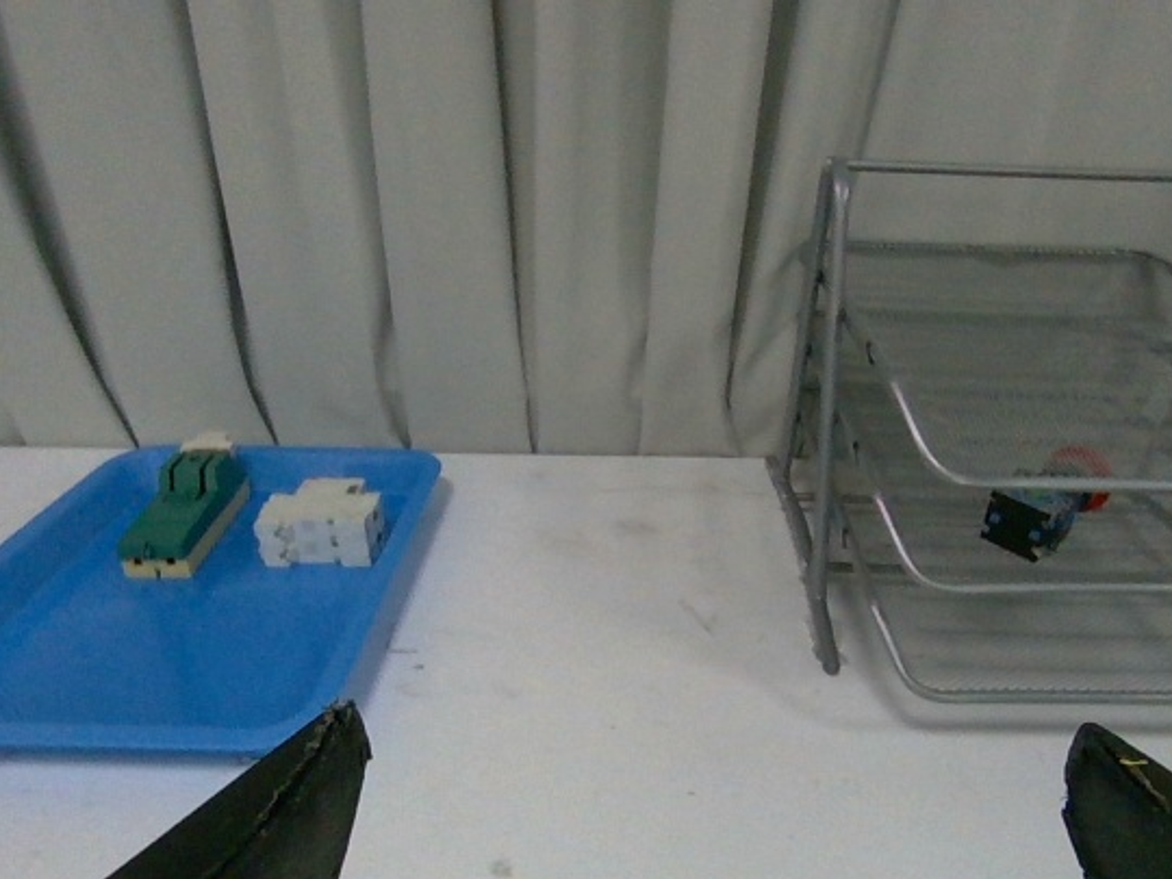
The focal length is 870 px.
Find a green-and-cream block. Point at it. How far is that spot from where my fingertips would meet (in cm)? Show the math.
Where the fingertips would meet: at (700, 716), depth ≈ 10.2 cm
Green-and-cream block: at (183, 511), depth ≈ 59.8 cm
Forward = object depth - fingertip depth = 59.8 - 10.2 = 49.6 cm
Right of the fingertips ≈ -31.5 cm
Down from the fingertips ≈ -3.7 cm
Total distance = √(forward² + right² + down²) = √(49.6² + (-31.5)² + (-3.7)²) = 58.9 cm
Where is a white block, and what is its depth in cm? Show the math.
Location: (324, 528)
Edge pixels: (257, 523), (383, 523)
Size in the image = 383 - 257 = 126 px
Actual size ≈ 8.2 cm
Distance = focal length · actual size / size in the image = 870 · 8.2 / 126 = 56.6 cm
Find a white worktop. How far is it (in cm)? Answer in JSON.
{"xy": [626, 719], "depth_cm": 47.5}
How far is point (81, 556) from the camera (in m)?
0.594
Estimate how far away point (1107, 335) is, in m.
0.678
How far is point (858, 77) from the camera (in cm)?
58.5
